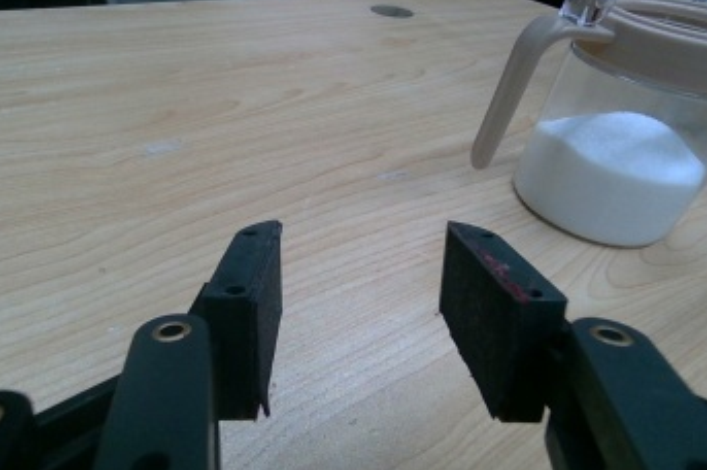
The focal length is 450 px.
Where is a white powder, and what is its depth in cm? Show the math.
Pixel: (609, 176)
Endpoints: (579, 233), (639, 113)
Span in pixels = √((639 − 579)² + (233 − 113)²) = 134 px
Real span ≈ 5.8 cm
Distance = focal length × real span / span in pixels = 450 × 5.8 / 134 = 19.5 cm
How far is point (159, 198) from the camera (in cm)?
21.0
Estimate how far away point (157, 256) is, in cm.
18.2
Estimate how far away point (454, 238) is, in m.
0.094
